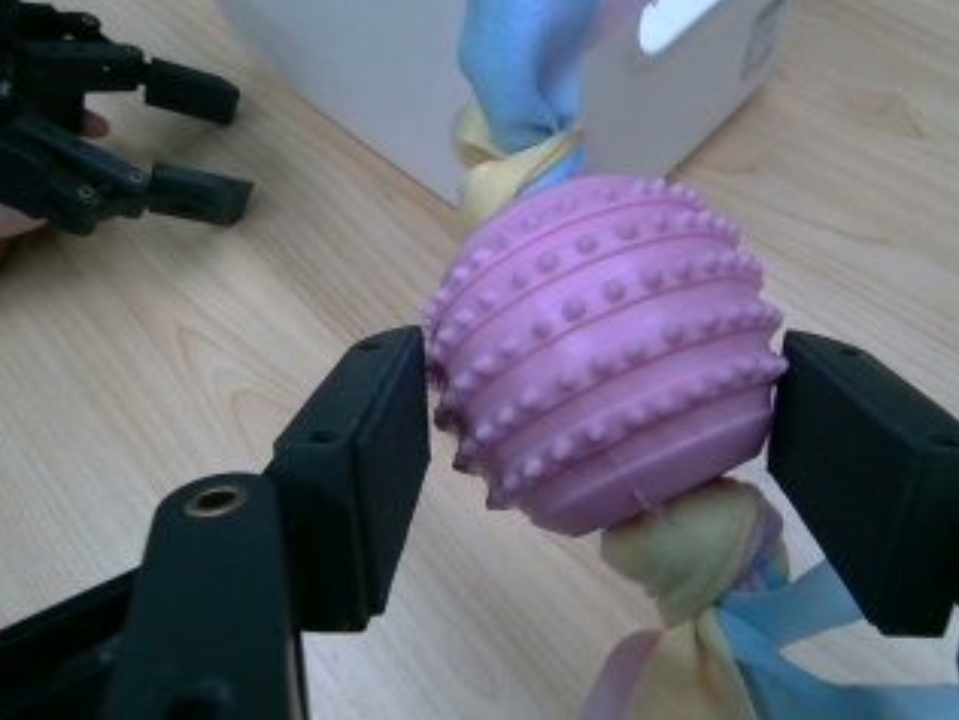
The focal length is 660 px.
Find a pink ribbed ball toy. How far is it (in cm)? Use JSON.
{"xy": [599, 323], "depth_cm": 8.6}
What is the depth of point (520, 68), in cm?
10.2
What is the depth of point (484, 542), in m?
0.230
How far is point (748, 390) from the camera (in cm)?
9.1
